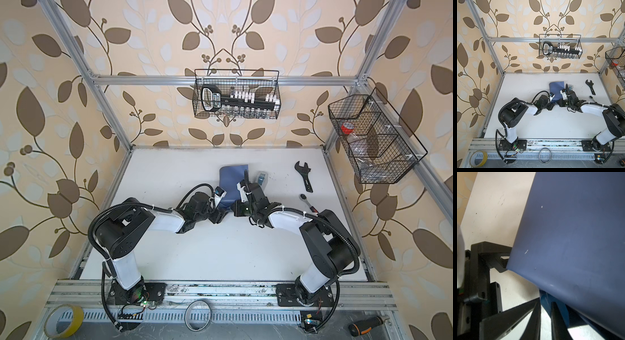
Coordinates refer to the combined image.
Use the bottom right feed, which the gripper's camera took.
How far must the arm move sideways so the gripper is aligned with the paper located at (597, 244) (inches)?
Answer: Taken left-right from the claw, the paper located at (597, 244) is located 1.5 inches to the right.
